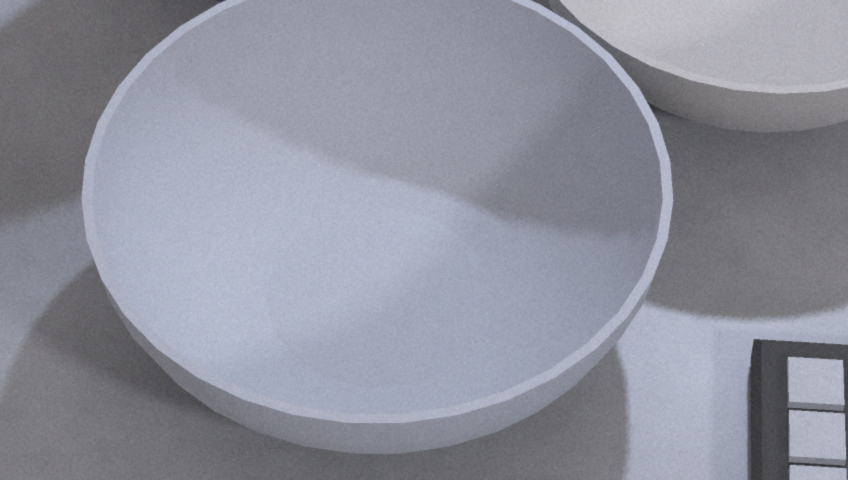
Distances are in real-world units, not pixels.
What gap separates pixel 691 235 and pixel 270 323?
0.443 feet

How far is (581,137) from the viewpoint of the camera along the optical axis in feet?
2.711

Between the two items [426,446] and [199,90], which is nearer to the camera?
[426,446]

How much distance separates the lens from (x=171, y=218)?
0.820m

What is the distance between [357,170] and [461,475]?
0.114 metres

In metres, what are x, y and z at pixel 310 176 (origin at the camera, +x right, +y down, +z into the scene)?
(-0.035, -0.020, 0.847)

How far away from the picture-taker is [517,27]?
83.0 centimetres

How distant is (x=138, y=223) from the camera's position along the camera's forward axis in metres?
0.807

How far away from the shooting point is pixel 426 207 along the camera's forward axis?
33.22 inches

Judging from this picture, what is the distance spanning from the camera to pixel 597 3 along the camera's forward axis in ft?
2.911

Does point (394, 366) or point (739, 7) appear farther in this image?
point (739, 7)

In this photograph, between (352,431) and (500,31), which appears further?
(500,31)

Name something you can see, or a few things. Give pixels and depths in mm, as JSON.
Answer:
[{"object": "bowl", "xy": [377, 214], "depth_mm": 843}]

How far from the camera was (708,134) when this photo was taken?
0.869 meters

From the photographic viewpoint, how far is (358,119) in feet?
2.791

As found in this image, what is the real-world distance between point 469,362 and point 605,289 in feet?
0.151

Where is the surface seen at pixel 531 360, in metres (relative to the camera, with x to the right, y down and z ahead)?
(0.032, 0.036, 0.800)

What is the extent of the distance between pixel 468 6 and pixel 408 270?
0.083m
